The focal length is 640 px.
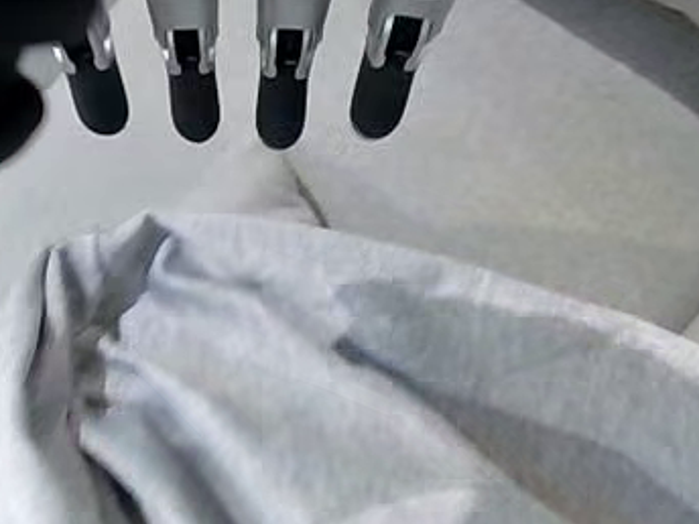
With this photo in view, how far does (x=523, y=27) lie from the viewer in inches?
17.56

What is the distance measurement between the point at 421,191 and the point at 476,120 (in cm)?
6.0

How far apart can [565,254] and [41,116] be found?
16.05 inches

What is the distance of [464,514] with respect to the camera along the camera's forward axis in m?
0.174

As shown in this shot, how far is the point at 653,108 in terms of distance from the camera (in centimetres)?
45.9

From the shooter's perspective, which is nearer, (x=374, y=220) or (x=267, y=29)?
(x=267, y=29)

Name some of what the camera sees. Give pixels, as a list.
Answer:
- cloth (423,423)

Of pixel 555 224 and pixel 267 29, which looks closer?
pixel 267 29

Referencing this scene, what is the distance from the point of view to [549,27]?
1.469 ft

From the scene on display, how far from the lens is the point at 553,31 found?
0.448m

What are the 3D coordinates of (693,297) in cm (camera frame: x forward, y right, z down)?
(43.7, 20.5, 2.1)

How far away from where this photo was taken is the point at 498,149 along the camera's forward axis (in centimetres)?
43.8

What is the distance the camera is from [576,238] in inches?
17.17

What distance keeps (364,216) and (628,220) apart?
0.167 metres

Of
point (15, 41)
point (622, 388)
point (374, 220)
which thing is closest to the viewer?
point (15, 41)

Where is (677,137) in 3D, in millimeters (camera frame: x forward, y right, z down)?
(462, 208, -82)

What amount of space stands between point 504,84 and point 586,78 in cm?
5.2

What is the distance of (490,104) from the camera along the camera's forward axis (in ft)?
1.442
